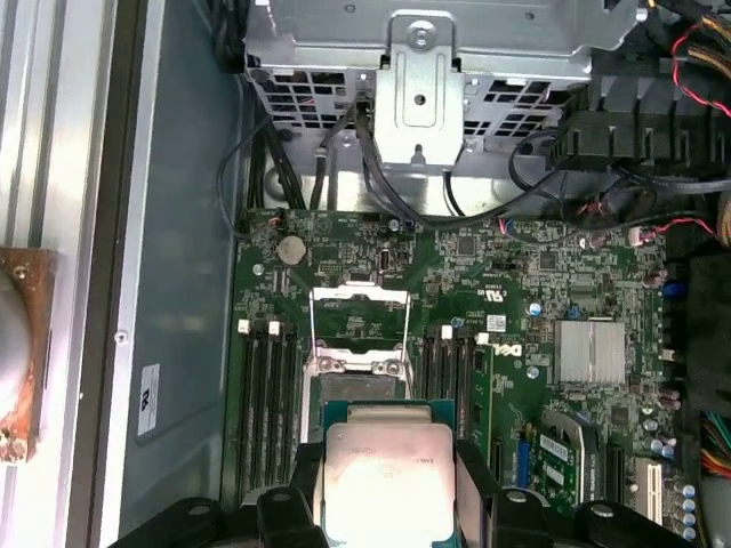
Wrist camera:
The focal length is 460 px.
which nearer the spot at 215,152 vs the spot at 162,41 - The spot at 162,41.
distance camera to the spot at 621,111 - 25.1cm.
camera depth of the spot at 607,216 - 31.7cm.
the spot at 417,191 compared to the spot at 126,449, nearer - The spot at 126,449.
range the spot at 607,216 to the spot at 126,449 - 31.9cm.
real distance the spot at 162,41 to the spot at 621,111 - 23.6cm.
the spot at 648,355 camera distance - 31.3cm.
